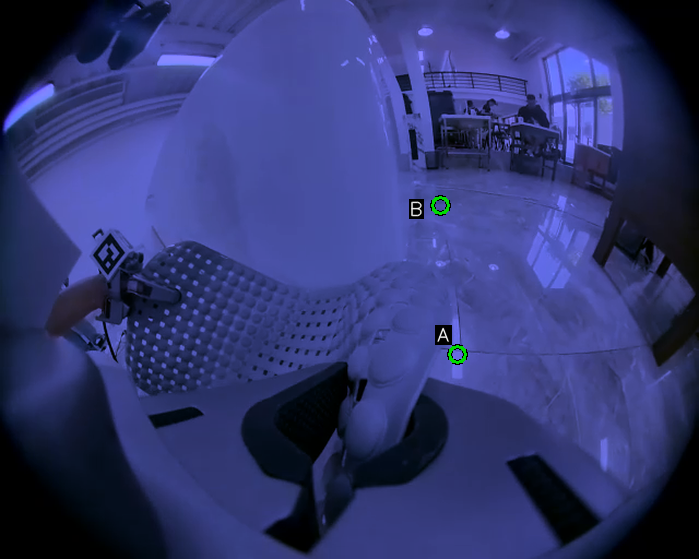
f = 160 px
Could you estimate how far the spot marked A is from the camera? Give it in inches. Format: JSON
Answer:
{"answer_in": 9.4}
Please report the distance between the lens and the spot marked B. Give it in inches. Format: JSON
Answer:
{"answer_in": 29.3}
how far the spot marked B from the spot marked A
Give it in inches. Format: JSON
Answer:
{"answer_in": 30.1}
